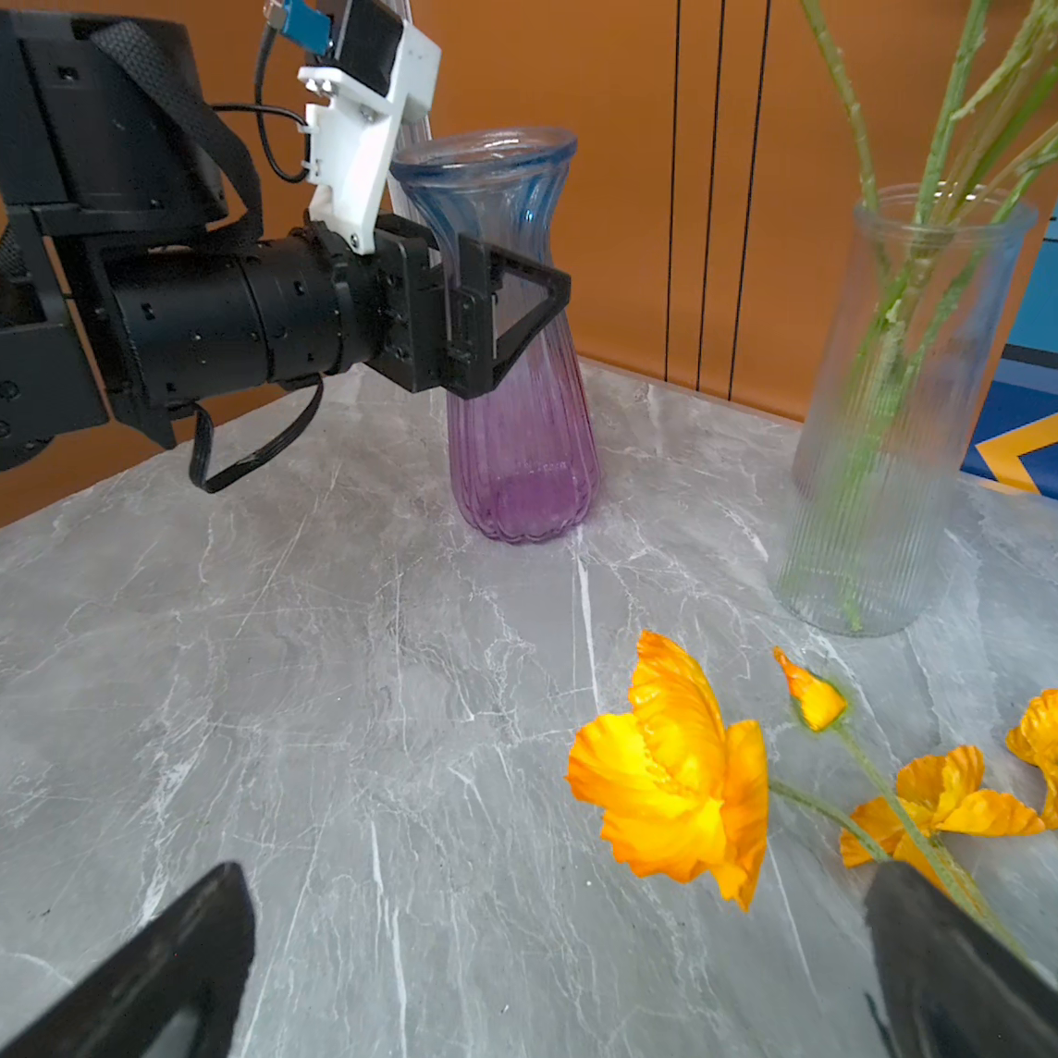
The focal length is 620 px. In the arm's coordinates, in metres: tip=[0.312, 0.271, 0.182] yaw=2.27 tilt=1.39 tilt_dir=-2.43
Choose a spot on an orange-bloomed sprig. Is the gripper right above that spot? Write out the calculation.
Orange-bloomed sprig: at (682, 778)
Where the gripper would land: below the image
Offset right in the image ≈ 0.028 m
Offset up in the image ≈ 0.041 m
Image right, in the arm's axes = (cos(yaw), sin(yaw)) = (cos(2.27), sin(2.27)) = (-0.644, 0.765)
Image up, in the arm's axes = (-sin(yaw), cos(yaw)) = (-0.765, -0.644)
Move = offset right * image right + offset up * image up = 0.028 * (-0.644, 0.765) + 0.041 * (-0.765, -0.644) = (-0.049, -0.005) m
New position = tip + move = (0.312, 0.271) + (-0.049, -0.005) = (0.263, 0.266) m
Length of the move = sqrt((-0.049)^2 + (-0.005)^2) = 0.049 m
Lined up (within 0.02 m)? 0.049 >= 0.02, so no
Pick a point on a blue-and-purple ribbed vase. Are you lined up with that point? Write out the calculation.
Blue-and-purple ribbed vase: at (522, 461)
Where the gripper would land: below the image
Offset right in the image ≈ -0.026 m
Offset up in the image ≈ 0.302 m
Image right, in the arm's axes = (cos(yaw), sin(yaw)) = (cos(2.27), sin(2.27)) = (-0.644, 0.765)
Image up, in the arm's axes = (-sin(yaw), cos(yaw)) = (-0.765, -0.644)
Move = offset right * image right + offset up * image up = -0.026 * (-0.644, 0.765) + 0.302 * (-0.765, -0.644) = (-0.214, -0.214) m
New position = tip + move = (0.312, 0.271) + (-0.214, -0.214) = (0.098, 0.057) m
Length of the move = sqrt((-0.214)^2 + (-0.214)^2) = 0.303 m
Lined up (within 0.02 m)? 0.303 >= 0.02, so no
